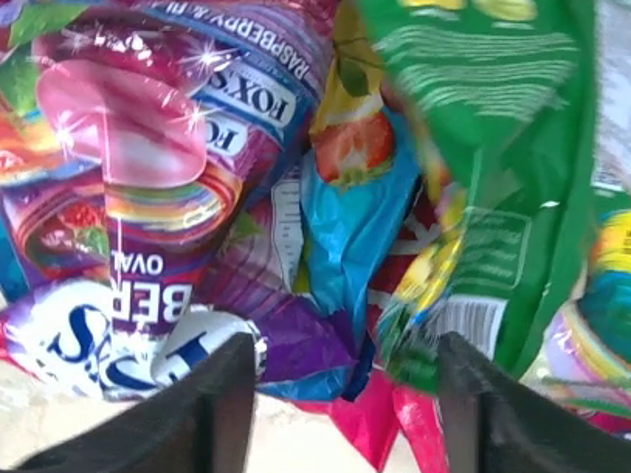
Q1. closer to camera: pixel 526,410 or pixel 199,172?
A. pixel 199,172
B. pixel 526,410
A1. B

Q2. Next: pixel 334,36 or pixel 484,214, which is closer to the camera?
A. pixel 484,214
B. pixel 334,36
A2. A

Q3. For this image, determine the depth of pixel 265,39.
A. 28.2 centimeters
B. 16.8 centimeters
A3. B

